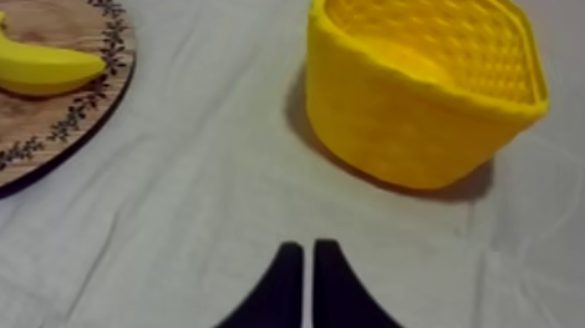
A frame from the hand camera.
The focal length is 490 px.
Where along the depth axis is point (x=359, y=182), counting from the camera?
[A] 4 inches
[B] 7 inches
[C] 28 inches
[D] 14 inches
D
Where along the depth axis is point (x=5, y=107), counting from the camera?
[A] 13 inches
[B] 3 inches
[C] 6 inches
A
Where along the depth axis is point (x=35, y=82), counting from the camera?
[A] 6 inches
[B] 3 inches
[C] 12 inches
[D] 24 inches
C
Where along the depth axis is point (x=138, y=178), counting from the camera?
[A] 17 inches
[B] 12 inches
B
Where along the depth axis is point (x=235, y=250), counting from the camera?
[A] 7 inches
[B] 12 inches
B
